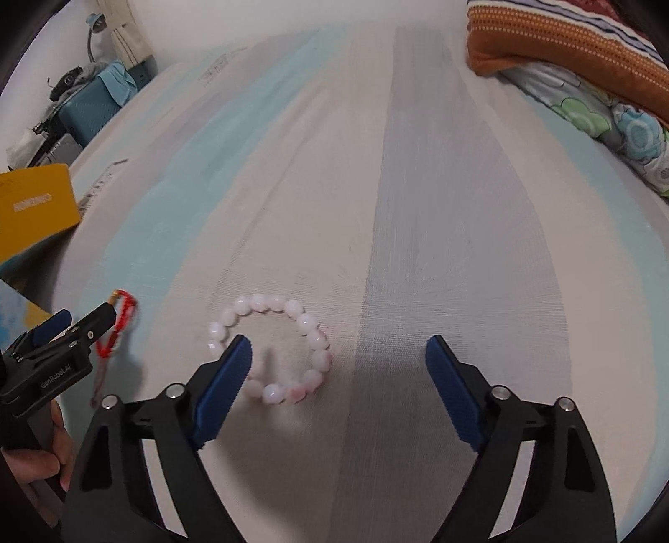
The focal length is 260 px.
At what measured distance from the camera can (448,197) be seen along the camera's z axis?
19.4cm

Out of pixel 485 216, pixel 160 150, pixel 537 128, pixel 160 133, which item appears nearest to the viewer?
pixel 485 216

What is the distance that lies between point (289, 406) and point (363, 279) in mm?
88

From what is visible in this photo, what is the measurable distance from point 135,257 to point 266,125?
0.229 meters

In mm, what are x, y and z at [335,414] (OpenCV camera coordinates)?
(-3, 75, 121)

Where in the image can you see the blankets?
[586, 63]

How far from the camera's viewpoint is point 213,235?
0.637ft

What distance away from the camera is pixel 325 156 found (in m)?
0.236

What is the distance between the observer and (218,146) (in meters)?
0.278

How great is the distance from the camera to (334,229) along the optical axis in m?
0.184

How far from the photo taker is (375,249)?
0.172 m

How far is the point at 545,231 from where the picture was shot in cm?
16.8

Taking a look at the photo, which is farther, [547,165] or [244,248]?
[547,165]

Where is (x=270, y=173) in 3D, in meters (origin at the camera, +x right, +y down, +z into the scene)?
(-0.069, -0.096, 0.231)

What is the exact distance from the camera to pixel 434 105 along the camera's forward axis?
0.963 feet

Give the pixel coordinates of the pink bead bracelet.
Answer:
(270, 347)

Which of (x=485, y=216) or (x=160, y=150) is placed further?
(x=160, y=150)

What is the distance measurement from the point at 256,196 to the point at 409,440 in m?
0.218
